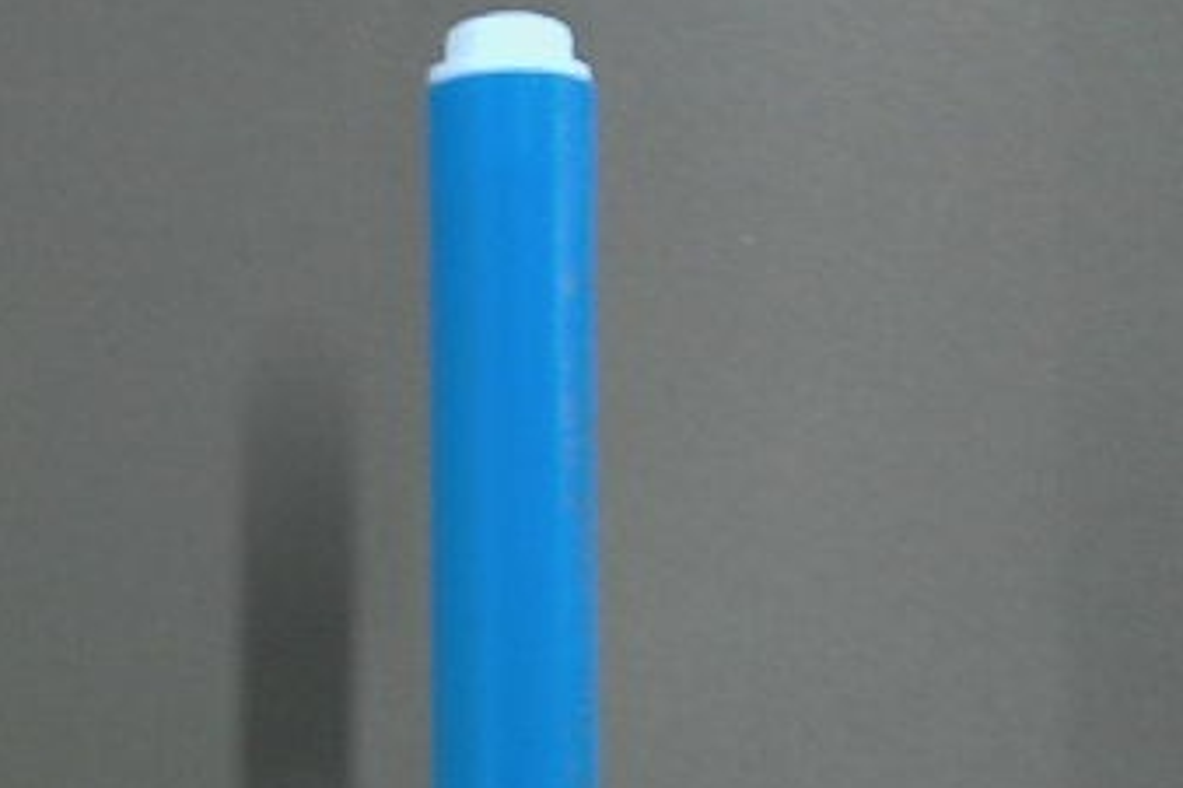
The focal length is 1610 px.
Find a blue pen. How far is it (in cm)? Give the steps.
Pixel: (509, 89)
Edge pixels: (437, 576), (594, 575)
Size in the image = sqrt((594 - 437)^2 + (576 - 575)^2) = 157 px
Real size: about 1.5 cm
Depth = focal length * real size / size in the image = 1610 * 1.5 / 157 = 15.4 cm
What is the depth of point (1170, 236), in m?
0.227
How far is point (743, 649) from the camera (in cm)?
22.6
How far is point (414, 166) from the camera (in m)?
0.228
